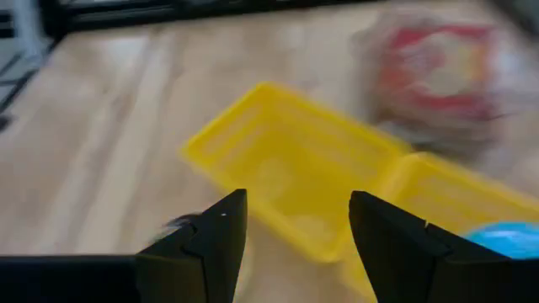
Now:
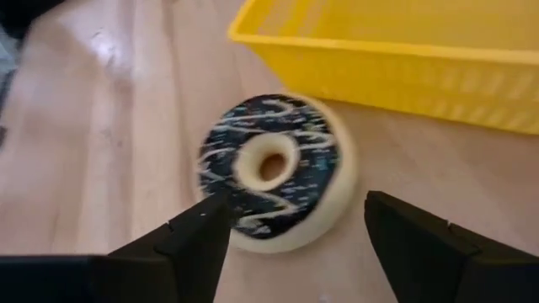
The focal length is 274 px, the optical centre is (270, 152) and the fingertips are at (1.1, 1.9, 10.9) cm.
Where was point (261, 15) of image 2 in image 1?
[205, 143]
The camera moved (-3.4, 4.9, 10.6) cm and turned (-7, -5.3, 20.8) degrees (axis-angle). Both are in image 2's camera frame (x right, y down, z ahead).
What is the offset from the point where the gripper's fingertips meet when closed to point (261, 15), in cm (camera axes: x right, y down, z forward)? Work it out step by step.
In image 1: (205, 143)
Lens distortion: small
Corrected for the turn = (205, 143) rotated by (7, 5.3, -20.8) degrees = (225, 129)
Parallax in y = 129 - 15 = 114 px
Pixels from centre = 129 - 152 = -23 px
Depth = (focal length * move down - pixels from centre * move ahead) / parallax = (274 * 4.9 - (-23) * 10.6) / 114 = (1342.6 - (-243.8)) / 114 = 1586.4 / 114 = 13.9 cm
Right of the camera = (x - centre x) * depth / focal length = (261 - 270) * 13.9 / 274 = -0.5 cm
Down from the camera = (y - centre y) * depth / focal length = (15 - 152) * 13.9 / 274 = -7.0 cm
From the fingertips = (right, down, depth) - fingertips = (-0.5, -7.0, 13.9) - (1.1, 1.9, 10.9) = (-1.6, -8.9, 3.0) cm
Would the fingertips close on that exact spot? no
